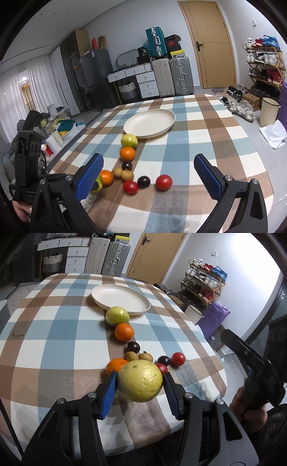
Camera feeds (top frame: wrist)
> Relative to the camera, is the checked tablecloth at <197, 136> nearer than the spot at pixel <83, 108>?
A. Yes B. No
A. Yes
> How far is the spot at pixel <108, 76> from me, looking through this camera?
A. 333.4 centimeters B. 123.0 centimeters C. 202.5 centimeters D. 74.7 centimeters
C. 202.5 centimeters
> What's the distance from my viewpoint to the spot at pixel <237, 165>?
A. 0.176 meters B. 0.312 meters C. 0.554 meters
A. 0.176 meters
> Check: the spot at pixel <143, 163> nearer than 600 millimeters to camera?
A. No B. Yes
B. Yes
